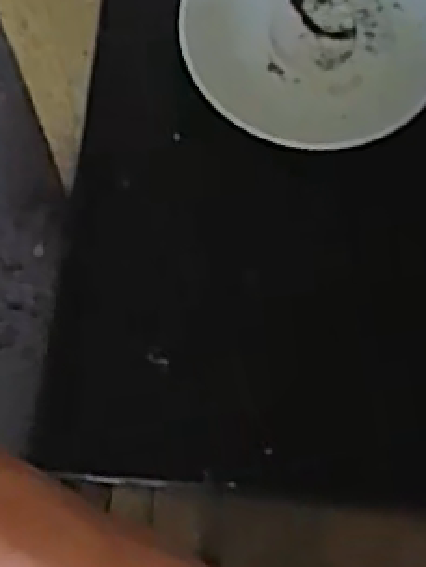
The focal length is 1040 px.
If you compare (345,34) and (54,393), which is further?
(345,34)

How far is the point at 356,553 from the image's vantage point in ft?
1.75

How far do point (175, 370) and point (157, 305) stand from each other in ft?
0.11

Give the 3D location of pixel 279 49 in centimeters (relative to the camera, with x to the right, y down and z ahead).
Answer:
(3.9, -13.6, 59.3)

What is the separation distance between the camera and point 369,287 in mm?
553

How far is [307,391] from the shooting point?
542mm

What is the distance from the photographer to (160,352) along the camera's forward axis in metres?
0.54

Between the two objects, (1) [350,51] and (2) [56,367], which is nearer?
(2) [56,367]

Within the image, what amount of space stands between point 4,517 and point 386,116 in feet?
1.14

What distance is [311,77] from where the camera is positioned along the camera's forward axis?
0.59 m

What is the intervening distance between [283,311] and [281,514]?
0.10m

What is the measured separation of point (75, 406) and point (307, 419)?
117mm

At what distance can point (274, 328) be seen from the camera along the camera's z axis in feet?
1.80

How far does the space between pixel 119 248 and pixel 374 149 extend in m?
0.15

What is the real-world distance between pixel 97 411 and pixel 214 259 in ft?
0.32

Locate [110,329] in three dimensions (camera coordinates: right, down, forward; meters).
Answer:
(-0.052, 0.023, 0.539)

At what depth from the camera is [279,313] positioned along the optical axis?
549mm

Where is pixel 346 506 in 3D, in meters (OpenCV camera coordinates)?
(0.067, 0.110, 0.534)

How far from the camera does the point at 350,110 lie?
58.0cm

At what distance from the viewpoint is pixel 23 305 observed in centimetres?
133.7

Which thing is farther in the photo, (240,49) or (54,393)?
(240,49)
